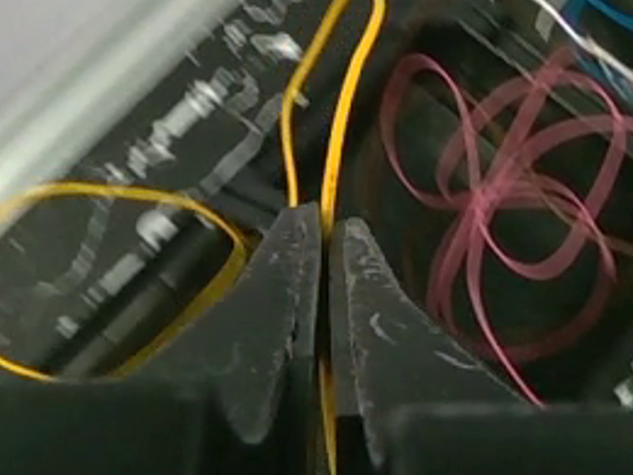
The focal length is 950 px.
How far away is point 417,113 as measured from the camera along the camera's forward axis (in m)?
0.46

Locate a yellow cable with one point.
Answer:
(349,91)

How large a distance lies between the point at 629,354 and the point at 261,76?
216 mm

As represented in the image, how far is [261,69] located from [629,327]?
21.2 centimetres

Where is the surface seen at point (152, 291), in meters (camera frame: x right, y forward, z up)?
(-0.074, 0.439, -0.023)

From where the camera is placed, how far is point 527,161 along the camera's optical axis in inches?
15.54

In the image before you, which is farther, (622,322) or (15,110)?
(15,110)

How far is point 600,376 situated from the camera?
1.388 ft

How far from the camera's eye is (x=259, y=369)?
90 millimetres

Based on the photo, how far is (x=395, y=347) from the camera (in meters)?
0.10

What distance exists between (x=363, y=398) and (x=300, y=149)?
37.6 centimetres

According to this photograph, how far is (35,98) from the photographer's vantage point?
49.6cm

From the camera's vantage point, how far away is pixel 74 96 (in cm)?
48.2

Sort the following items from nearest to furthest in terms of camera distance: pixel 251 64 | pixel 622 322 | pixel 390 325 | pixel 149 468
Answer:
pixel 149 468, pixel 390 325, pixel 622 322, pixel 251 64

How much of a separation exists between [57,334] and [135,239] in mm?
54

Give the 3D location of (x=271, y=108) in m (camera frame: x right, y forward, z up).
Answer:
(-0.022, 0.464, 0.064)

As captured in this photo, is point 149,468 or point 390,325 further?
point 390,325

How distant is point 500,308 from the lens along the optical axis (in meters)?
0.43
